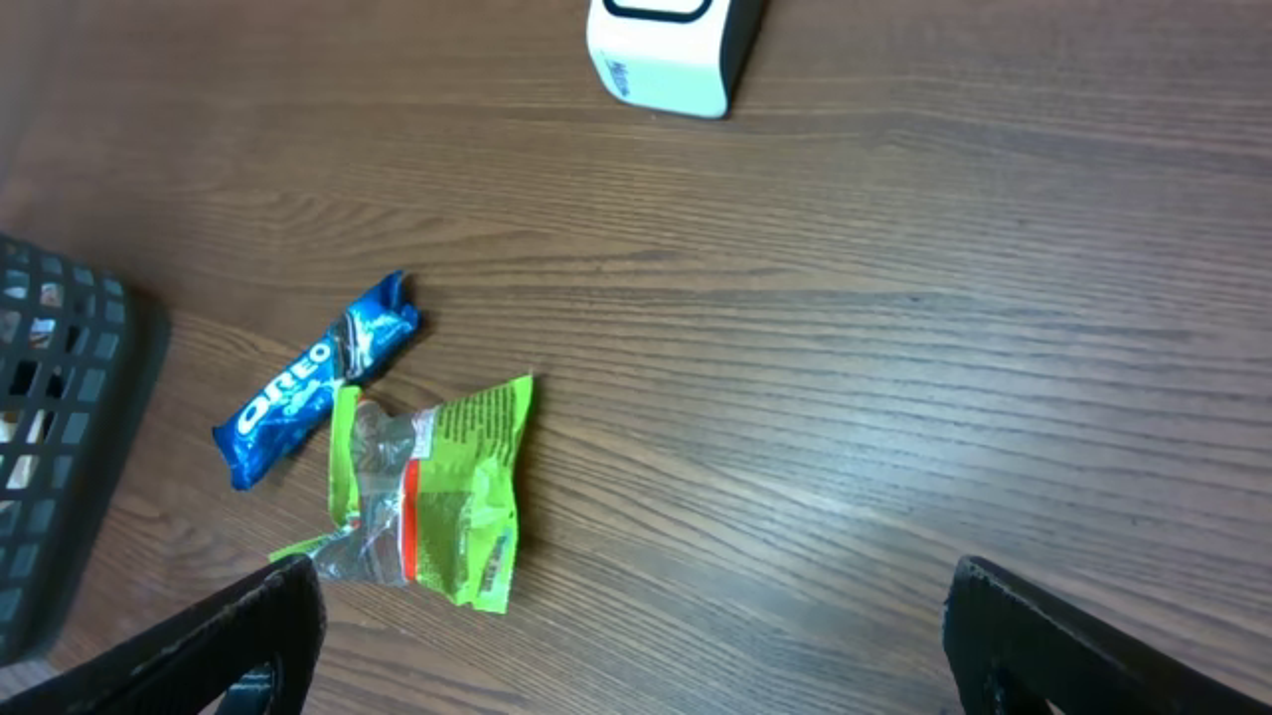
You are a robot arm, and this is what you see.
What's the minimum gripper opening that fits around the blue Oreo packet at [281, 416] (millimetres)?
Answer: 40
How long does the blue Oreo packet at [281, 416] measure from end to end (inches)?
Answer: 6.8
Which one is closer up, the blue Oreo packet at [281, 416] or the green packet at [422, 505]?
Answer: green packet
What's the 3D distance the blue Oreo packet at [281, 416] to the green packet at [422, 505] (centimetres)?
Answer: 15.5
